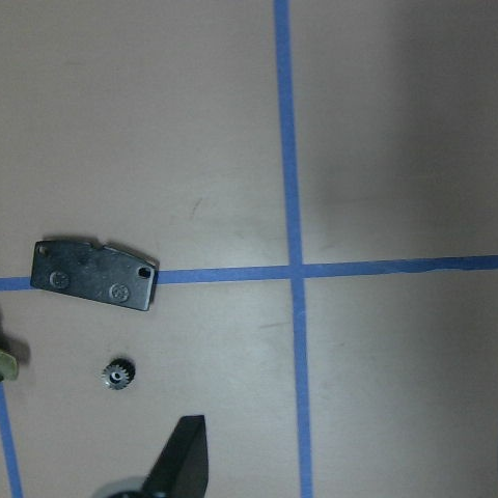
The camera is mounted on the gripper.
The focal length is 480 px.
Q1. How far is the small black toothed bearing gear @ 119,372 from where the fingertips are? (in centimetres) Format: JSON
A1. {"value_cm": 25.8}

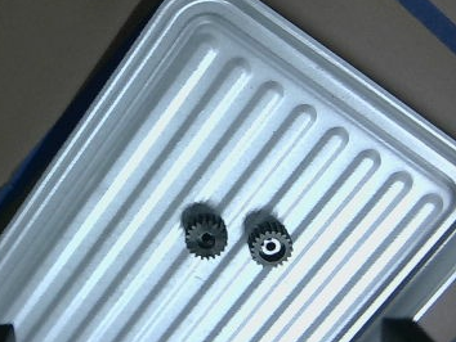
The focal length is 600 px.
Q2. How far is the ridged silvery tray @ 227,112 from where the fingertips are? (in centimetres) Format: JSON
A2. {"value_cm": 15.3}

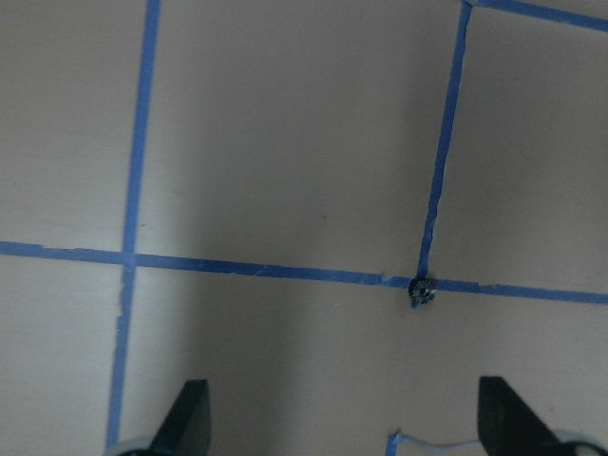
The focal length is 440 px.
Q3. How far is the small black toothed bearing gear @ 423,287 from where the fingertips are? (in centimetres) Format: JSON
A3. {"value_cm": 24.0}

